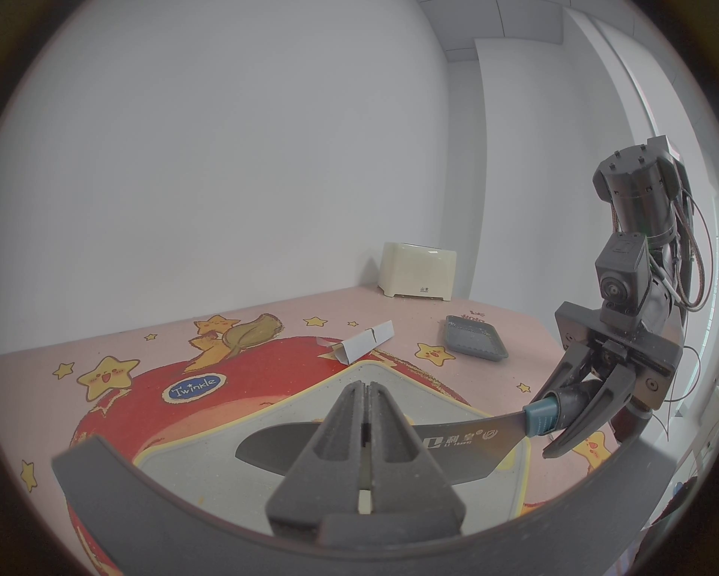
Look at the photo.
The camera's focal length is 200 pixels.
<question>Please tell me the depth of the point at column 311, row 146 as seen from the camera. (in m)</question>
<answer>0.391 m</answer>
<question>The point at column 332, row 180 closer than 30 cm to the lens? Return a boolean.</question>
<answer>false</answer>
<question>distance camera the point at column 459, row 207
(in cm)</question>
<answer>136.8 cm</answer>
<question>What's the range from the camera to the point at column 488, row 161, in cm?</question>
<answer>101.8 cm</answer>
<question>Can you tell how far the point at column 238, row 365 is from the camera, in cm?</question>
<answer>19.2 cm</answer>
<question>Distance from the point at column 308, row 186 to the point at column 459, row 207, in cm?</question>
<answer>136.8 cm</answer>
